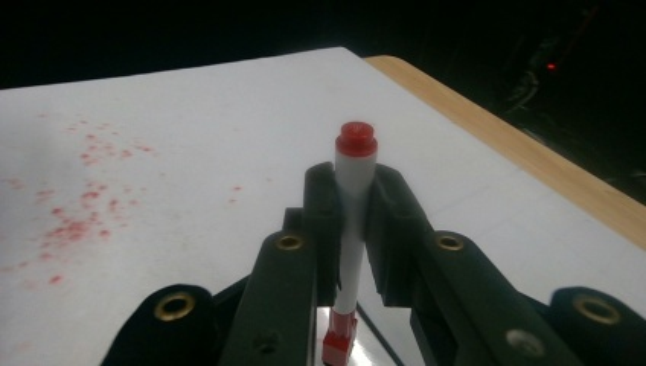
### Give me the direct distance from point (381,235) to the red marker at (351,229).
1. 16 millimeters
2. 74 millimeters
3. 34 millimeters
1. 16 millimeters

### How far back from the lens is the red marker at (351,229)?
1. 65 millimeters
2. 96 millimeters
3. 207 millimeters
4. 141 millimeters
2. 96 millimeters

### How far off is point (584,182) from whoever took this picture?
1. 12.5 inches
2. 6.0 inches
1. 12.5 inches

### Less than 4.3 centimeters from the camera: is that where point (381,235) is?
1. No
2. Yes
1. No

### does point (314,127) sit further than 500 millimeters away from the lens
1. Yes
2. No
2. No

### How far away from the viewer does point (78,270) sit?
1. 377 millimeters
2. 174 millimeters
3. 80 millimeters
2. 174 millimeters

